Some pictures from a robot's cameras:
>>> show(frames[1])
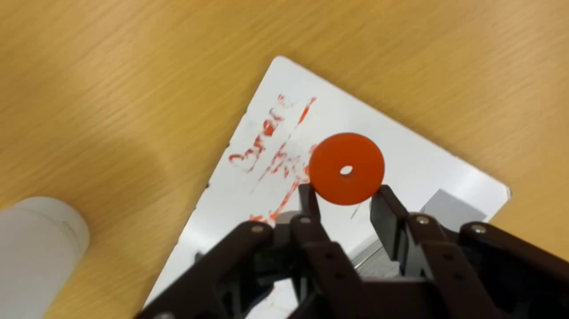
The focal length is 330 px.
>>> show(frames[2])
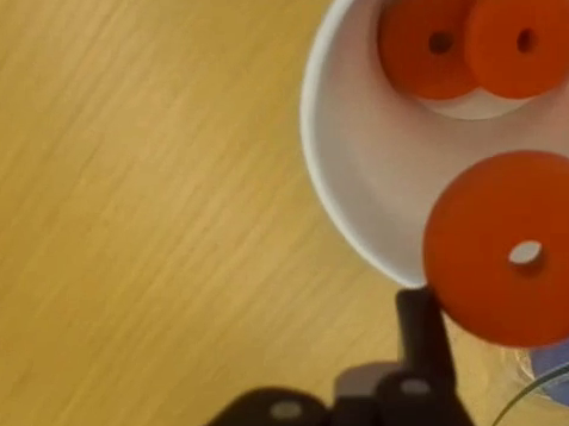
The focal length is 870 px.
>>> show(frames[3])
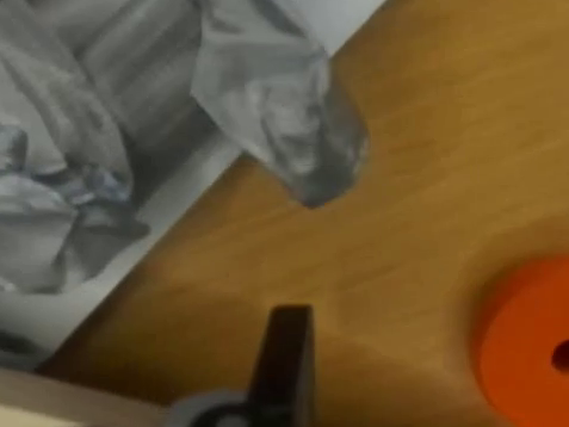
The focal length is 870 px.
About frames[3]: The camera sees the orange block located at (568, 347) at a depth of 16.6 cm.
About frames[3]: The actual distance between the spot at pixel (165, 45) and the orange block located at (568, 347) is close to 9.4 cm.
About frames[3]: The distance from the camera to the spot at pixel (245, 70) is 13.4 cm.
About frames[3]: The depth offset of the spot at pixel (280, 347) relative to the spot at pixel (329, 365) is -4.0 cm.
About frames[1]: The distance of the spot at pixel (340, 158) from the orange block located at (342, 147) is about 0.5 cm.
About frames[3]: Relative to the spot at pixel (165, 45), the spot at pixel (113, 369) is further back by 4.0 cm.
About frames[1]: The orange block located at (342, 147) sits 16.0 cm from the camera.
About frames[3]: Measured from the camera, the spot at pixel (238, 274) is 17.3 cm away.
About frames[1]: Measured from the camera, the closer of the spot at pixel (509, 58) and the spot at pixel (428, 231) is the spot at pixel (428, 231).
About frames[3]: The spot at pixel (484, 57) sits 15.5 cm from the camera.
